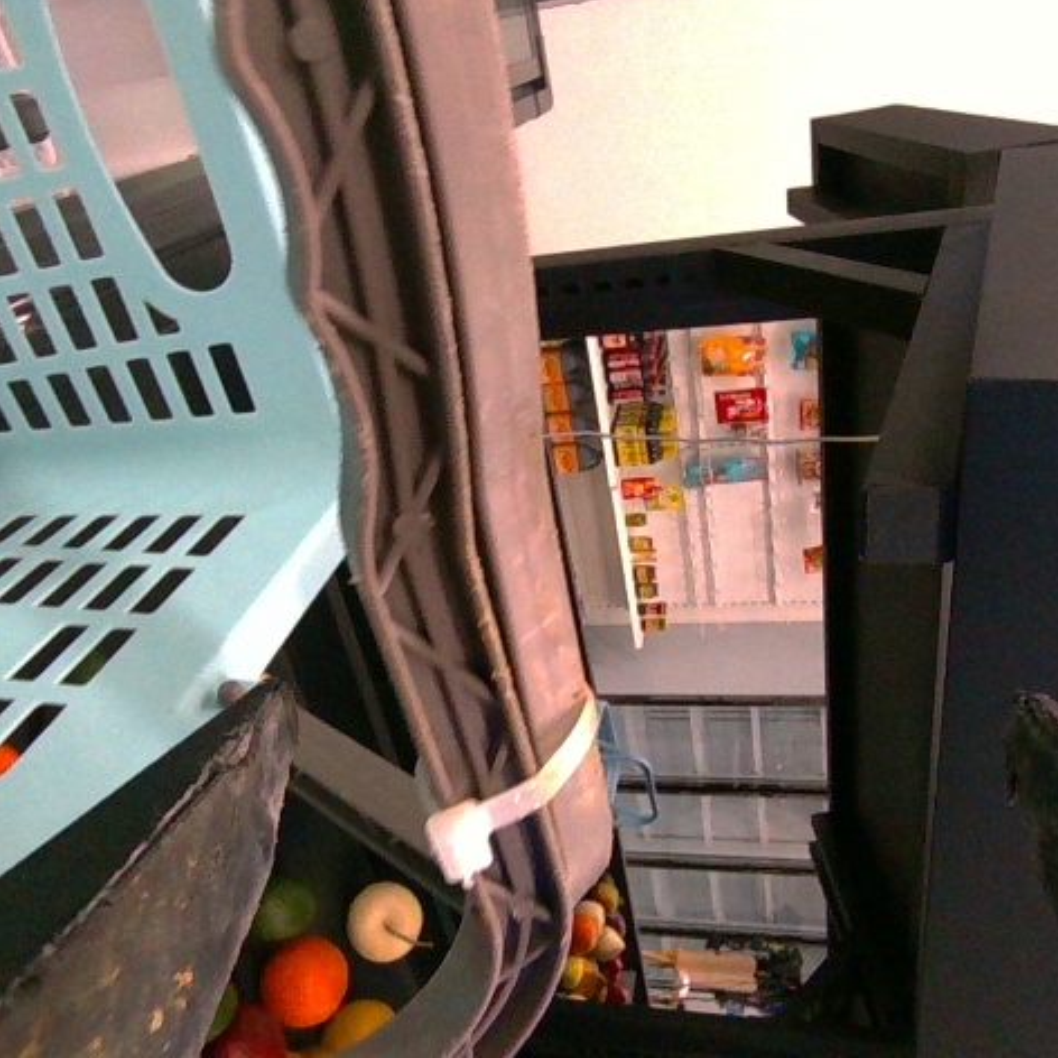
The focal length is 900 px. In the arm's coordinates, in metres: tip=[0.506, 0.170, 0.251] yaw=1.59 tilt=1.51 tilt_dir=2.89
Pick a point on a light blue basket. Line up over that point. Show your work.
Light blue basket: at (59, 429)
Where the gripper would land: (476, 733)
Error right in the picture ~ 0.076 m (measured parallel to the ground, though from here the point appears left of the landing spot)
Error up in the picture ~ 0.189 m
Picture right, in the arm's axes = (cos(yaw), sin(yaw)) = (cos(1.59), sin(1.59)) = (-0.019, 1.000)
Picture up, in the arm's axes = (-sin(yaw), cos(yaw)) = (-1.000, -0.019)
Move = error right * picture right + error up * picture up = 0.076 * (-0.019, 1.000) + 0.189 * (-1.000, -0.019) = (-0.190, 0.072) m
New position = tip + move = (0.506, 0.170) + (-0.190, 0.072) = (0.316, 0.242) m
Distance to move = sqrt((-0.190)**2 + 0.072**2) = 0.203 m
Lined up to begin with (within 0.02 m)? 0.203 >= 0.02, so no
